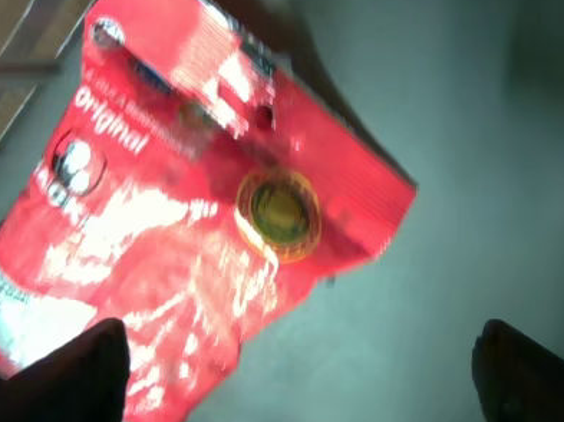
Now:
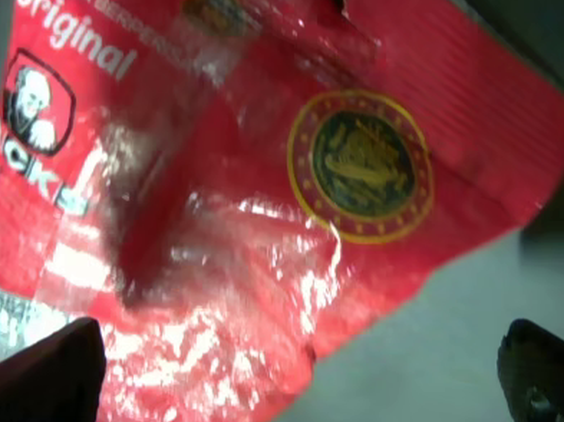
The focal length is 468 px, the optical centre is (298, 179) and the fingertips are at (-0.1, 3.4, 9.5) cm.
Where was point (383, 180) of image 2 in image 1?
[291, 222]
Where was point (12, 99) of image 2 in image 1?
[60, 160]
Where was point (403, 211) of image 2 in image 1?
[302, 241]
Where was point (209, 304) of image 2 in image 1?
[175, 295]
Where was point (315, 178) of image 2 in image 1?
[251, 218]
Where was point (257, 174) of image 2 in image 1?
[216, 213]
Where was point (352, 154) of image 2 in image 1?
[273, 205]
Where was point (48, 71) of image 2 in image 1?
[91, 144]
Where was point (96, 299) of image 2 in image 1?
[95, 294]
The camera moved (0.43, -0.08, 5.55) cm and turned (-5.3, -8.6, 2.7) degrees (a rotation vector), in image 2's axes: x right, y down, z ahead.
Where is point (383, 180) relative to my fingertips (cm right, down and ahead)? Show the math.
Match in image 1: (291, 222)
Lens distortion: small
Without the rotation = (291, 222) rotated by (5.3, 8.6, -2.7) degrees = (363, 177)
Parallax in x = 363 - 383 = -20 px
Pixels from centre = 363 - 298 = 65 px
Depth = (focal length * move right - pixels from centre * move ahead) / parallax = (468 * 0.43 - 65 * 5.55) / (-20) = (201.24 - 360.75) / (-20) = -159.51 / (-20) = 8.0 cm
Right of the camera = (x - centre x) * depth / focal length = (383 - 298) * 8.0 / 468 = 1.5 cm
Down from the camera = (y - centre y) * depth / focal length = (180 - 179) * 8.0 / 468 = 0.0 cm
Offset = (right, down, depth) - fingertips = (1.5, 0.0, 8.0) - (-0.1, 3.4, 9.5) = (1.6, -3.4, -1.5) cm
If I closed now, would that point be between the fingertips? no
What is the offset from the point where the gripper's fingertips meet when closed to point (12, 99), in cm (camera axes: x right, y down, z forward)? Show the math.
Match in image 1: (60, 160)
Lens distortion: small
Without the rotation = (60, 160) rotated by (5.3, 8.6, -2.7) degrees = (140, 128)
Parallax in x = 140 - 12 = 128 px
Pixels from centre = 140 - 298 = -158 px
Depth = (focal length * move right - pixels from centre * move ahead) / parallax = (468 * 0.43 - (-158) * 5.55) / 128 = (201.24 - (-876.9)) / 128 = 1078.14 / 128 = 8.4 cm
Right of the camera = (x - centre x) * depth / focal length = (12 - 298) * 8.4 / 468 = -5.1 cm
Down from the camera = (y - centre y) * depth / focal length = (99 - 179) * 8.4 / 468 = -1.4 cm
Offset = (right, down, depth) - fingertips = (-5.1, -1.4, 8.4) - (-0.1, 3.4, 9.5) = (-5.0, -4.8, -1.1) cm
If I closed now, would that point be between the fingertips? no
